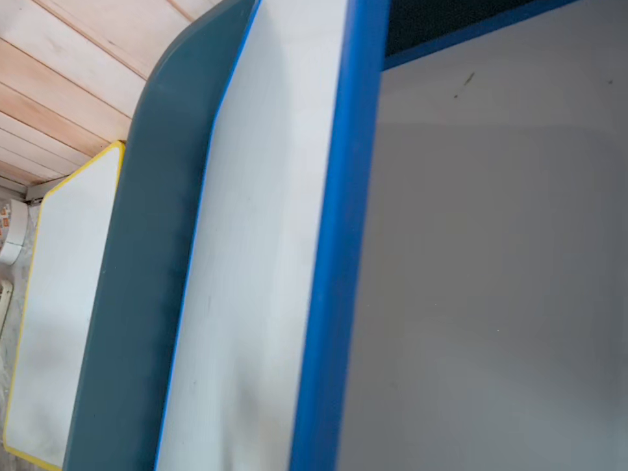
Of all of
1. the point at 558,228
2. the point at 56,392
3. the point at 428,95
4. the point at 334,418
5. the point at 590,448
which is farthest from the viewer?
the point at 56,392

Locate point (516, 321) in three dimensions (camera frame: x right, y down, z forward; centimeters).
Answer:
(6.6, 2.8, 17.3)

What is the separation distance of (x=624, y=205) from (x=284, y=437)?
143mm

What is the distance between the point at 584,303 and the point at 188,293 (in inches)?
7.21

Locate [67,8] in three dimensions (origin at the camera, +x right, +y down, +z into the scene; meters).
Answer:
(-0.150, -0.131, 0.247)

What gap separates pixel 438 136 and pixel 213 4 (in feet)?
0.445

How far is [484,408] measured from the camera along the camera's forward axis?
17.2cm

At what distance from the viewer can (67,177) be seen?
0.511 m

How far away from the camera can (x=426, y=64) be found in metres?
0.221

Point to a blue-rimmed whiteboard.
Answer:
(242, 284)

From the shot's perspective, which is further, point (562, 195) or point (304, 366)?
point (562, 195)

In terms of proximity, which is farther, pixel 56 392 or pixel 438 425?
pixel 56 392

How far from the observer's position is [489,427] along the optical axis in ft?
0.555

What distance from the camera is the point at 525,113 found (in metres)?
0.190

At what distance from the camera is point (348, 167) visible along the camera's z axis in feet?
0.239

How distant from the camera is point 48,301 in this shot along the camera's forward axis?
1.495ft

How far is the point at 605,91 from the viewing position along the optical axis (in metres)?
0.178
